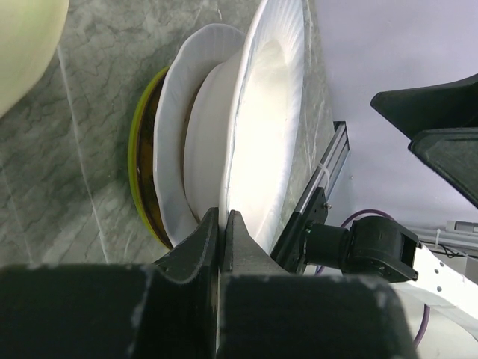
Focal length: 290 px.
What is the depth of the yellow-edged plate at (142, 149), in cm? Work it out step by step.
Actual span ~ 10.3 cm
Edges: (148, 85), (150, 233)
Span in the image = sqrt((150 - 148)**2 + (233 - 85)**2) = 148 px
Distance = focal length * actual span / span in the image = 290 * 10.3 / 148 = 20.2 cm
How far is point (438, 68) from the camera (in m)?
0.48
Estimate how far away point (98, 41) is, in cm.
17.9
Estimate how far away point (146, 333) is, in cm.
3.7
